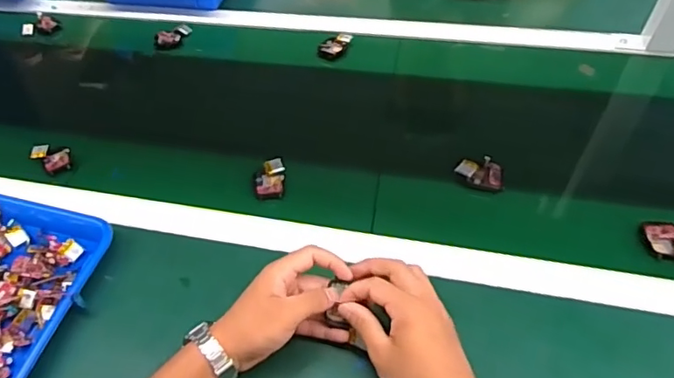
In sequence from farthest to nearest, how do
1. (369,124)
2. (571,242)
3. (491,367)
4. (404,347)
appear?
(369,124) → (571,242) → (491,367) → (404,347)

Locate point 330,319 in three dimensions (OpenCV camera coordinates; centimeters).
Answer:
(-0.9, 11.9, 49.0)

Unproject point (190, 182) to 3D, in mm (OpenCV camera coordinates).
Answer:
(-187, -9, 649)

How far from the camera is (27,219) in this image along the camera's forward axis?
56.7 centimetres

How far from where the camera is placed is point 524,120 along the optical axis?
122.2 cm

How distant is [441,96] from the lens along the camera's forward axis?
1.226 metres

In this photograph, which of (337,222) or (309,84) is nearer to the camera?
(337,222)

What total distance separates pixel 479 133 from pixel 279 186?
763mm

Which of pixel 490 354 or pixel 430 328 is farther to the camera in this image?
pixel 490 354

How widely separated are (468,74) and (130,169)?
2.175ft

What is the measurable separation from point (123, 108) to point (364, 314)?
1.152m

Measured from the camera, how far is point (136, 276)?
0.540 metres

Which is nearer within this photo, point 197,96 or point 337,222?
point 337,222

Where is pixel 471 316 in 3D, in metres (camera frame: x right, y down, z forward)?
(0.118, 0.114, 0.496)

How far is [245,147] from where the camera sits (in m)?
1.423

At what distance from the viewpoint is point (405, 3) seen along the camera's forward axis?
972 millimetres

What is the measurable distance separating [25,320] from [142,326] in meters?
0.113

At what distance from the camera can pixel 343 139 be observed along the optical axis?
4.473 feet

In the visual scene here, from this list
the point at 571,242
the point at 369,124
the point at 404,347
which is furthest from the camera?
the point at 369,124

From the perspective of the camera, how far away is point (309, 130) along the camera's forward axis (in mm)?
1379

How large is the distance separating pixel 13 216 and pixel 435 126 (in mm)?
933

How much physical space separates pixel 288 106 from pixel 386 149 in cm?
27.7

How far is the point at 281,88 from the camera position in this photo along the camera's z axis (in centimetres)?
136.0
